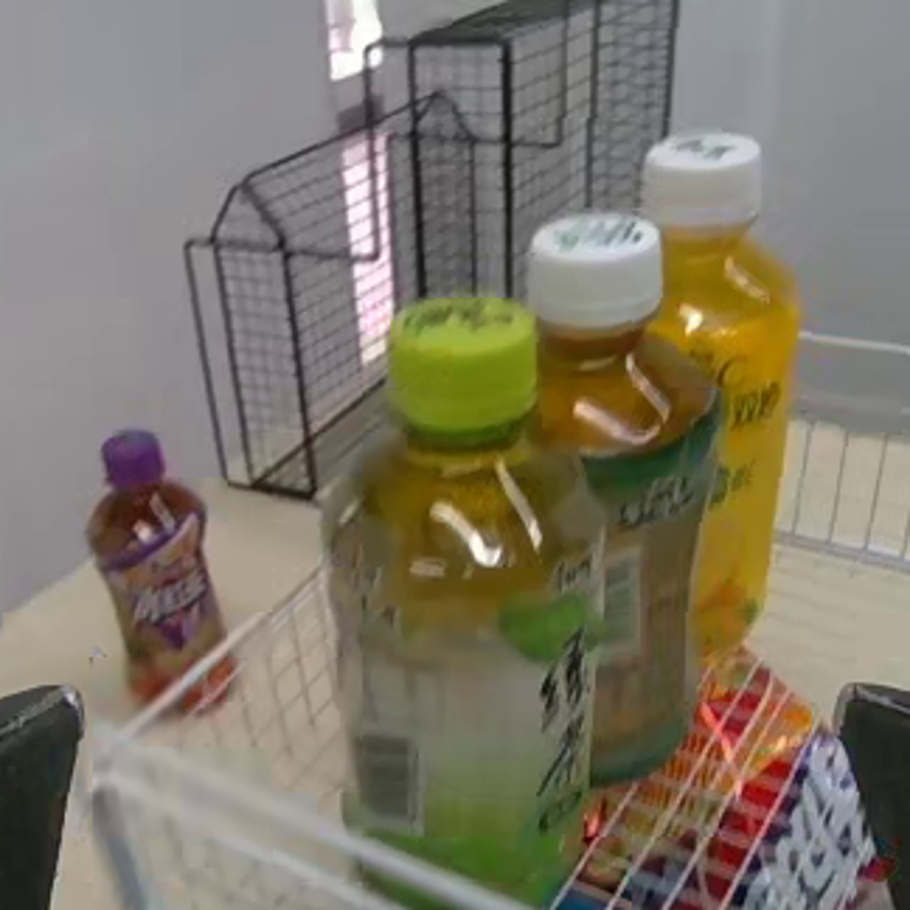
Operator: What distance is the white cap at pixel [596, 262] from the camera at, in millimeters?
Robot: Estimated at 248 mm.
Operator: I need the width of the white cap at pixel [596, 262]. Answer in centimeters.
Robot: Maybe 3.0 cm.
